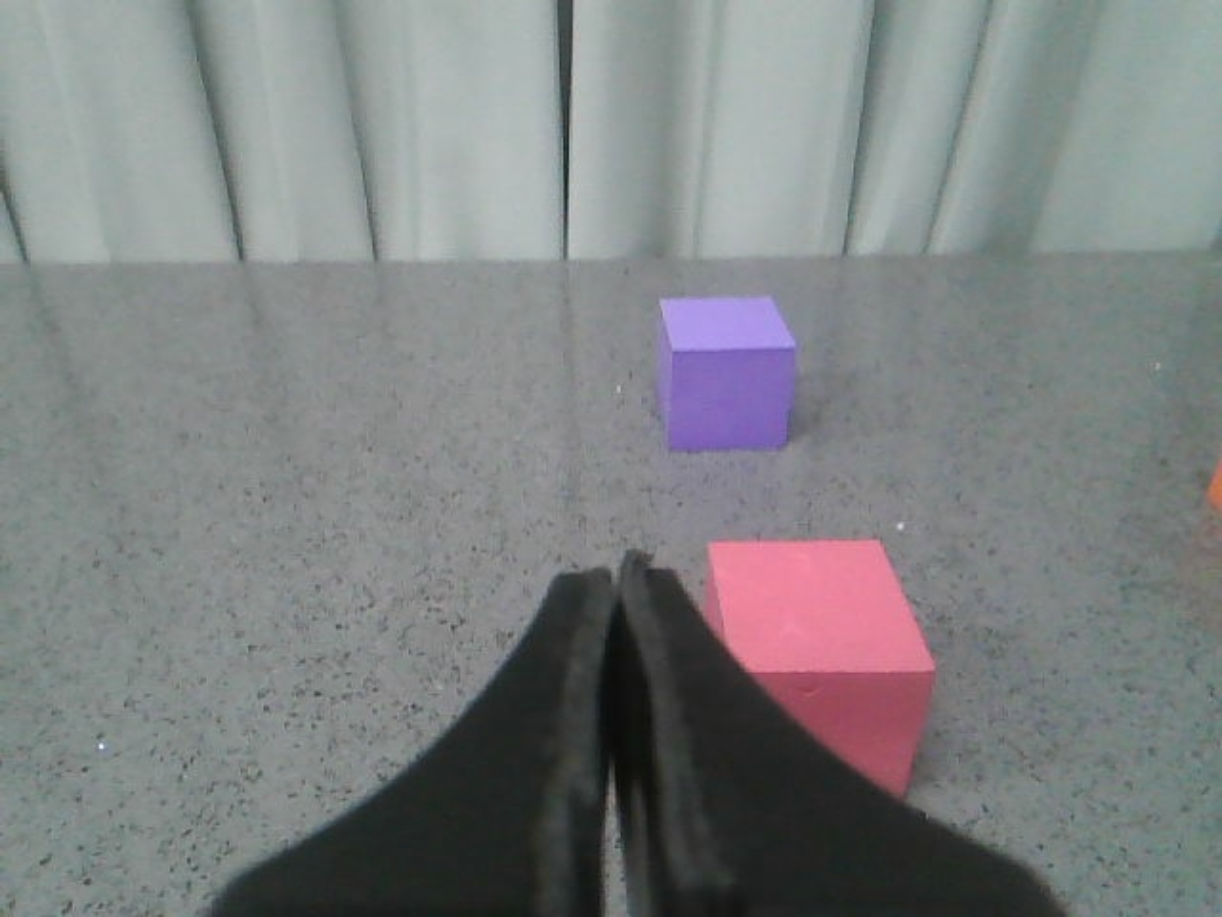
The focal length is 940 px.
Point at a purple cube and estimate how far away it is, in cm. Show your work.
Position in the image: (728, 352)
Edges: (725, 299), (728, 448)
Span in the image = sqrt((728 - 725)^2 + (448 - 299)^2) = 149 px
Actual span ≈ 7.8 cm
Depth = focal length * actual span / span in the image = 940 * 7.8 / 149 = 49.2 cm
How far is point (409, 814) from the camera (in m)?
0.063
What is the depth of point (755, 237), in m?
0.698
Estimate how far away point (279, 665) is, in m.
0.354
